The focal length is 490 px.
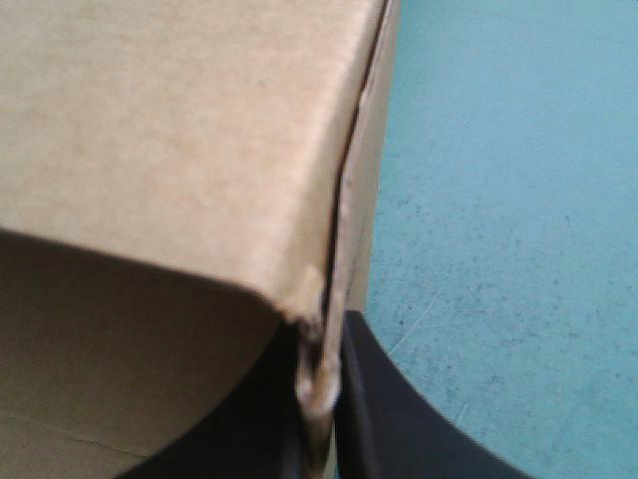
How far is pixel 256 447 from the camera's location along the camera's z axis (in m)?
0.066

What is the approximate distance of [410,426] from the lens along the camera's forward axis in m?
0.073

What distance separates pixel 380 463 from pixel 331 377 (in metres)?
0.027

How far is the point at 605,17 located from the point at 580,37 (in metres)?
0.033

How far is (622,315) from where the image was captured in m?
0.259

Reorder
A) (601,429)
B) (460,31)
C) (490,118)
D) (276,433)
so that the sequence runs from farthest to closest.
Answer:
(460,31)
(490,118)
(601,429)
(276,433)

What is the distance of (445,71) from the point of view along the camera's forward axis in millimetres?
353

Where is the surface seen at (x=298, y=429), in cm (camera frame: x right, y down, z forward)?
(-0.3, 3.1, 7.3)

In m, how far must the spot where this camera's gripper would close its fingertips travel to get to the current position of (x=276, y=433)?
0.053

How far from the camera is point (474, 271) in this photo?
10.83 inches

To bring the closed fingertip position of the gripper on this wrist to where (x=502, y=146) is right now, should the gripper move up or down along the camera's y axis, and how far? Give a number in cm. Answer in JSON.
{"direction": "up", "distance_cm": 7.7}

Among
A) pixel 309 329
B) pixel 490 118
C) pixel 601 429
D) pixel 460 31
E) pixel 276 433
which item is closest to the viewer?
pixel 276 433

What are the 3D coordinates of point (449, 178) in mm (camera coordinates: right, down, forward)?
(82, -24, 307)

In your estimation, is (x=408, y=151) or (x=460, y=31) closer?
(x=408, y=151)

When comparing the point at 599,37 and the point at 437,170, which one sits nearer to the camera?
the point at 437,170

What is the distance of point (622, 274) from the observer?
10.66 inches

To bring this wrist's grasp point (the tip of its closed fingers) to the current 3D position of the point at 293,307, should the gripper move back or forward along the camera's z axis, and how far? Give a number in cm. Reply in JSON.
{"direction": "back", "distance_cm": 3.6}

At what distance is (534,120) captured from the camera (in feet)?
1.075

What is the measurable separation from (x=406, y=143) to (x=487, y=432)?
0.573 ft

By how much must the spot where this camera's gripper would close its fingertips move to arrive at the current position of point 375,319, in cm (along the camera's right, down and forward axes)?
(2.9, 2.3, 14.1)

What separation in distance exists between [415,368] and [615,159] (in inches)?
7.35

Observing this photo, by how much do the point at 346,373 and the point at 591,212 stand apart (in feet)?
0.841

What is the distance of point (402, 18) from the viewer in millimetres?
383

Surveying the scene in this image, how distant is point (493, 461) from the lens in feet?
0.210

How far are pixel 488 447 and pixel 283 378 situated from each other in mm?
186

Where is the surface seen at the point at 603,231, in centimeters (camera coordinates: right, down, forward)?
(16.4, 0.8, 28.5)

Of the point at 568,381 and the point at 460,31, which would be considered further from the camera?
the point at 460,31
